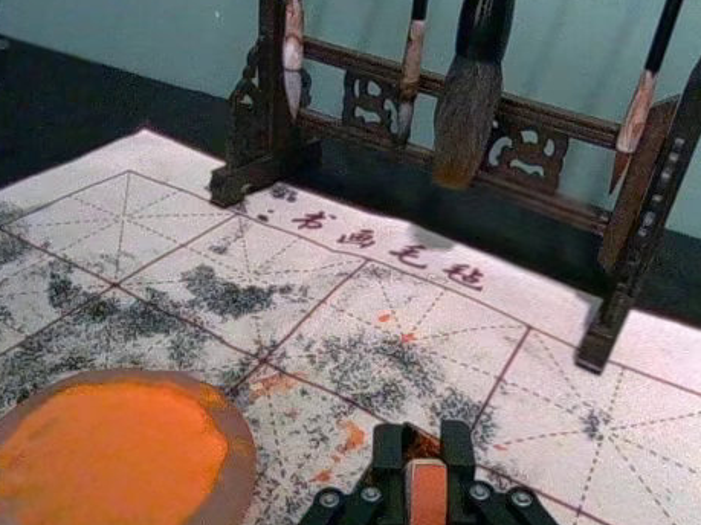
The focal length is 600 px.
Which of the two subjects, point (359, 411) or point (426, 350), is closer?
point (359, 411)

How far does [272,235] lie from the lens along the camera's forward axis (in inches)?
14.87

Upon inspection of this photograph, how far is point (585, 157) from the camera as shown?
1.382ft

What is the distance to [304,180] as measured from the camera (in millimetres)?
439

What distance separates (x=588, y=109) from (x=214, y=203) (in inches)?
10.44

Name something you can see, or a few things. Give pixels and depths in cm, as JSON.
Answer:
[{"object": "small orange-ended block", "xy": [425, 498], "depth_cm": 14.9}]

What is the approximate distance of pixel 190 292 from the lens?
32.7 cm

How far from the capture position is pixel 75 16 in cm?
62.4

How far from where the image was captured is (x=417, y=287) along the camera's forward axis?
0.34m

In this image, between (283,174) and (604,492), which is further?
(283,174)

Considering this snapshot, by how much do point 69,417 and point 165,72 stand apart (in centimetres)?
43.9

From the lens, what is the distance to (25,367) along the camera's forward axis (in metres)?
0.28

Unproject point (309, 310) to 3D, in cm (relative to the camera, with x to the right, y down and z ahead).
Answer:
(-2.1, 2.5, 31.6)

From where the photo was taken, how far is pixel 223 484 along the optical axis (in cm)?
21.5

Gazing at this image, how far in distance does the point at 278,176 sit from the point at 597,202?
23.3 cm

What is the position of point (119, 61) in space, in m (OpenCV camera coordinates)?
(-0.232, -0.204, 0.618)

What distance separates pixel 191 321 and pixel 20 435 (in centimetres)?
9.5

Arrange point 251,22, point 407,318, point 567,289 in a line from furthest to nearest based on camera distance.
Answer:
point 251,22, point 567,289, point 407,318
